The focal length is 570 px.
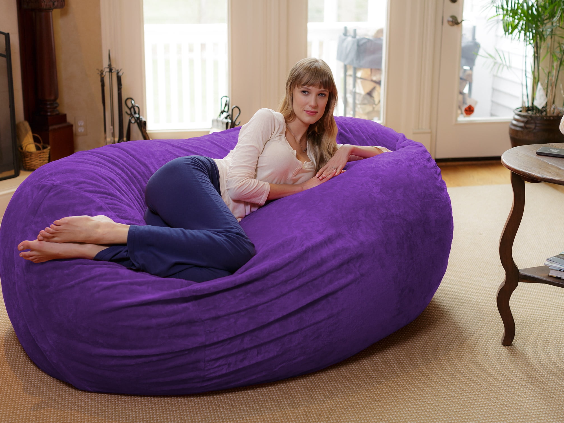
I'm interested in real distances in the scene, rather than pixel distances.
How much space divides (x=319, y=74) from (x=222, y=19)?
7.40 ft

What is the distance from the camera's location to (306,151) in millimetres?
2385

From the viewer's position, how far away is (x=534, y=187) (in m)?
4.03

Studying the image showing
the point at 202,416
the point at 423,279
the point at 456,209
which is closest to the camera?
the point at 202,416

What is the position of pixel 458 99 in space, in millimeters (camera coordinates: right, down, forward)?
(1421, -900, 4599)

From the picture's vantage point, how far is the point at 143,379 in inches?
64.8

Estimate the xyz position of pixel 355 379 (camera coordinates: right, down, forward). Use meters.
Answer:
(0.24, 0.55, 1.85)

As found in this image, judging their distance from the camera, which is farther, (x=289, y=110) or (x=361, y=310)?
(x=289, y=110)

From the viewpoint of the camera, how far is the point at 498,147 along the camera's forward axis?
15.6 feet

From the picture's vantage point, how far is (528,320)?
2232 mm

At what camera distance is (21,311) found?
67.8 inches

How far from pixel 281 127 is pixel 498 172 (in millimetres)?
2766

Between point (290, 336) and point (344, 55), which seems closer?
point (290, 336)

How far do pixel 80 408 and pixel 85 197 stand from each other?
653 mm

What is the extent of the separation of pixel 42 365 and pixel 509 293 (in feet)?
5.21

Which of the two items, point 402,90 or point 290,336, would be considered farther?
point 402,90

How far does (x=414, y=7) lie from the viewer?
434 centimetres

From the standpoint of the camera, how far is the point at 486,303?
2.37m

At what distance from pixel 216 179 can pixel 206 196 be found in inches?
9.4

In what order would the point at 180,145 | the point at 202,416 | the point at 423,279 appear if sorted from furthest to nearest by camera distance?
the point at 180,145
the point at 423,279
the point at 202,416

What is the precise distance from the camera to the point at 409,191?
6.69 feet

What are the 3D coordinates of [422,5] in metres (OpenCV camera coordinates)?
(1.07, -1.57, 4.33)

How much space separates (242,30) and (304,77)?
2174 millimetres
